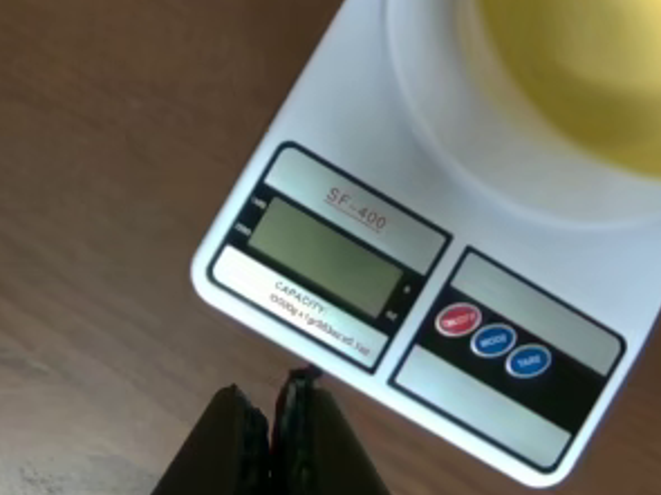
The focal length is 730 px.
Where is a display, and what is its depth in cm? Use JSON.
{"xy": [296, 240], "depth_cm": 24.9}
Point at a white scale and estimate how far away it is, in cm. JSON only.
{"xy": [451, 258], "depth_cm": 25.1}
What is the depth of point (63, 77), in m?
0.265
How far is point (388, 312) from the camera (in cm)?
25.1
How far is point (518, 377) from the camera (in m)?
0.252
